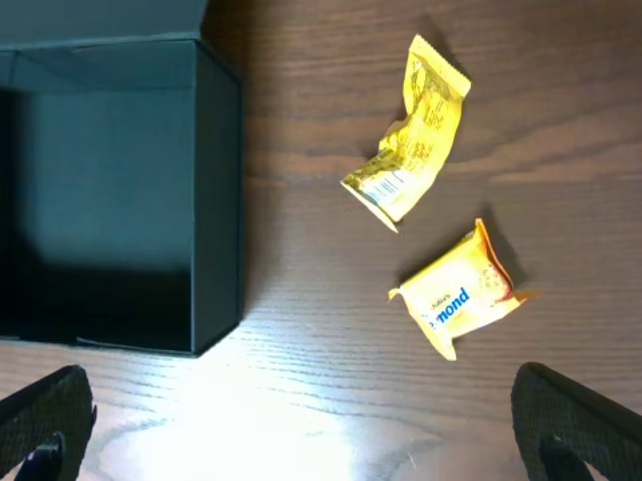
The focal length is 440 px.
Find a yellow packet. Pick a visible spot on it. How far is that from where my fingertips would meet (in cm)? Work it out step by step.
Where the fingertips would meet: at (294, 397), depth: about 9.5 cm
Yellow packet: at (393, 181), depth: about 26.3 cm
Forward = object depth - fingertip depth = 26.3 - 9.5 = 16.8 cm
Right of the fingertips: about 6.0 cm
Down from the fingertips: about -7.0 cm
Straight-line distance = sqrt(forward^2 + right^2 + down^2) = sqrt(16.8^2 + 6.0^2 + (-7.0)^2) = 19.2 cm
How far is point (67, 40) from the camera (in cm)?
25.0
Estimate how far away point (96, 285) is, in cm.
34.3
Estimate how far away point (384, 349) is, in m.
0.31
